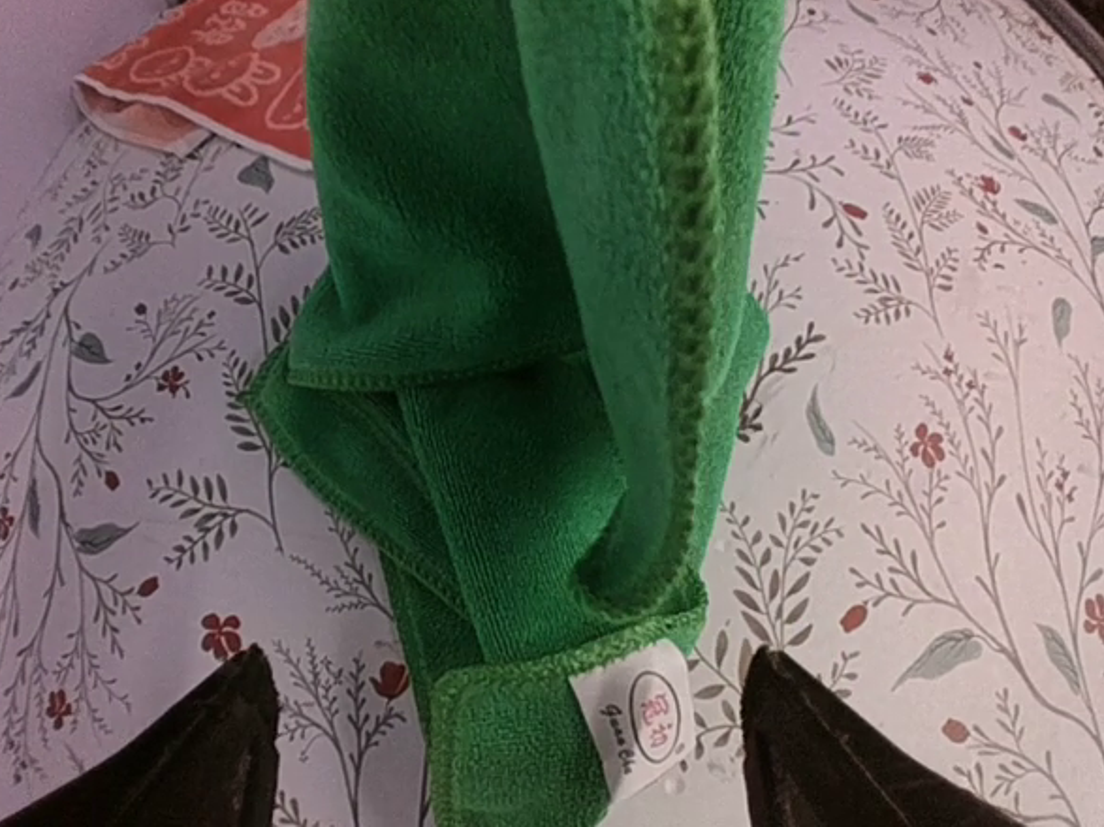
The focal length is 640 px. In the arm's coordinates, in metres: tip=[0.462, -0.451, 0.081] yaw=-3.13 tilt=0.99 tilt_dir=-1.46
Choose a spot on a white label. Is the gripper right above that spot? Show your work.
White label: pixel (636, 703)
Going straight down, the gripper lands at: (533, 695)
Error right in the image ~ 0.022 m
Error up in the image ~ -0.002 m
Image right, in the arm's axes = (cos(yaw), sin(yaw)) = (cos(-3.13), sin(-3.13)) = (-1.000, -0.012)
Image up, in the arm's axes = (-sin(yaw), cos(yaw)) = (0.012, -1.000)
Move = error right * image right + error up * image up = 0.022 * (-1.000, -0.012) + (-0.002) * (0.012, -1.000) = (-0.022, 0.002) m
New position = tip + move = (0.462, -0.451) + (-0.022, 0.002) = (0.440, -0.449) m
Length of the move = sqrt((-0.022)**2 + 0.002**2) = 0.022 m
Lined up (within 0.02 m)? 0.022 >= 0.02, so no
